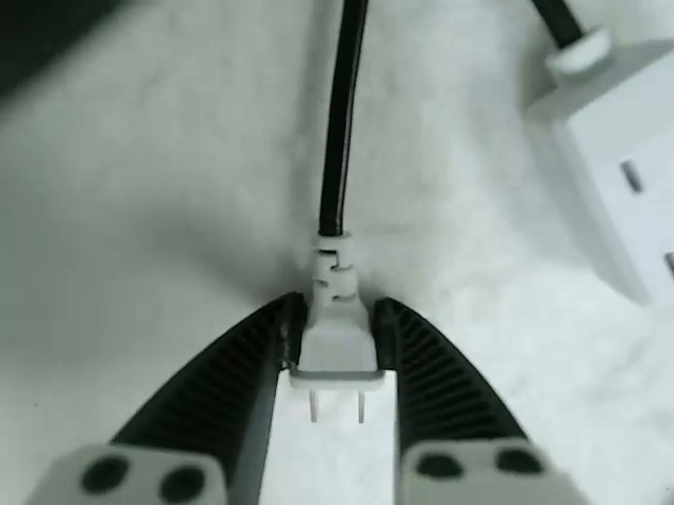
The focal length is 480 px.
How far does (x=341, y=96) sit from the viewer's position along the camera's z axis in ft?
0.345

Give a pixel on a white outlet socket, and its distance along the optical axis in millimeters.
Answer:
[616, 179], 99 millimeters

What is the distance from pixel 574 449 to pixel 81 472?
0.135m

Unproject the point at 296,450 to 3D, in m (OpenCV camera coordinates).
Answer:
(-0.010, 0.062, 0.144)

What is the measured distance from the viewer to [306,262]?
12.5 centimetres

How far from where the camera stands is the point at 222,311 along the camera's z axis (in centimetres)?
12.8

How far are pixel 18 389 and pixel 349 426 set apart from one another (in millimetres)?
95

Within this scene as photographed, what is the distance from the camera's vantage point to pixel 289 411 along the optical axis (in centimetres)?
14.0

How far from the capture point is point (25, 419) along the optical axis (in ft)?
0.454

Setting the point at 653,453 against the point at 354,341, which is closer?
the point at 354,341

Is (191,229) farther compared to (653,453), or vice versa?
(653,453)

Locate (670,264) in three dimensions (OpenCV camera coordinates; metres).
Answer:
(0.074, 0.004, 0.105)

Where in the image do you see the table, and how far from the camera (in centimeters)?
(159, 210), 12.0 centimeters

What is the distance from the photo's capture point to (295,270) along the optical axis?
0.412 ft

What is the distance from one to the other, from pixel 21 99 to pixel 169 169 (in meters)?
0.036

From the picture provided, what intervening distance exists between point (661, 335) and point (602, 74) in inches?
3.00

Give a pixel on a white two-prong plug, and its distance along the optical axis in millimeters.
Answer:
[335, 341], 120 millimeters

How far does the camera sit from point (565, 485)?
72 mm

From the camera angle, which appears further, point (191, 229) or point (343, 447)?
point (343, 447)

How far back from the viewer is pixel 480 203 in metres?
0.120
